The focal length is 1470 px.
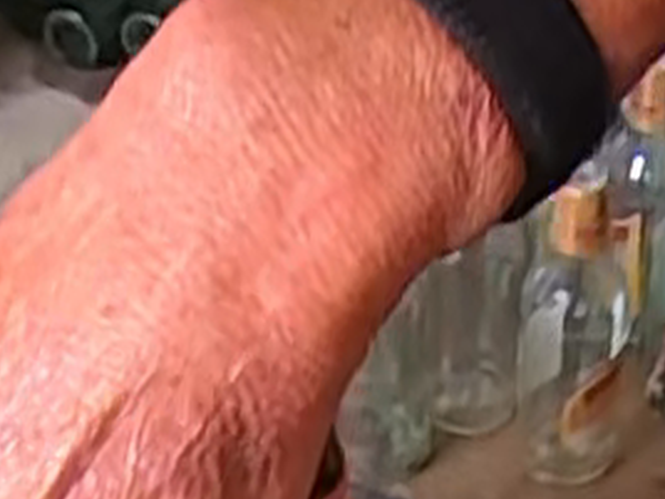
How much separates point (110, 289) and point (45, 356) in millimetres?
17

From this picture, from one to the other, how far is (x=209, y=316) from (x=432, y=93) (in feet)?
0.173

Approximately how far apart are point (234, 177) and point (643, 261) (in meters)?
0.832

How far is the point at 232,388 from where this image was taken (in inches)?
9.82

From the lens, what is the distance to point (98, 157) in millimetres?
255

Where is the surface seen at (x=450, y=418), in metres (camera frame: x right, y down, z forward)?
(0.085, 0.122, 1.064)

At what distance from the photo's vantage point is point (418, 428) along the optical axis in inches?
41.59

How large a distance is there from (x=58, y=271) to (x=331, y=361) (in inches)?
1.95

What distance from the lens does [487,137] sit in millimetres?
248

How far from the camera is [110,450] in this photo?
25.0 cm

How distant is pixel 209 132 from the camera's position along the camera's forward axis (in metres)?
0.247

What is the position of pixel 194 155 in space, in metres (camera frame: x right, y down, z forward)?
(-0.023, -0.016, 0.248)

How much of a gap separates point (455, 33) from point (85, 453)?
94mm

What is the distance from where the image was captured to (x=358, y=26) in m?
0.247

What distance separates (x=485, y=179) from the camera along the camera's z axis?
251 millimetres

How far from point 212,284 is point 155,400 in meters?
0.022

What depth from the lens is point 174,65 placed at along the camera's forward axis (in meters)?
0.250

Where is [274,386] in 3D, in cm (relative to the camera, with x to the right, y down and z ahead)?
(-1.0, 2.3, 25.2)
